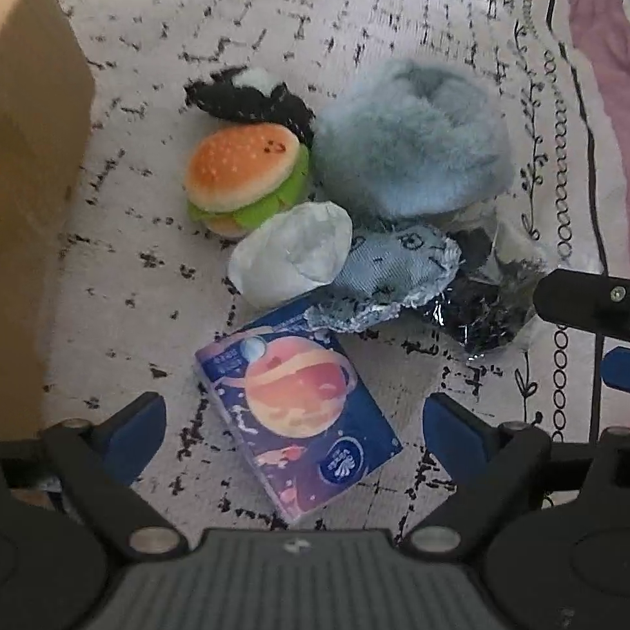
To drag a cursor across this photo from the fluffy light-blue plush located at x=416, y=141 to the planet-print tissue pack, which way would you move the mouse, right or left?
left
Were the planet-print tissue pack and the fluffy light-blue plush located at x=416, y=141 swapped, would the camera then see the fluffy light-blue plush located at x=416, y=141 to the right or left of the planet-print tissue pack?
left
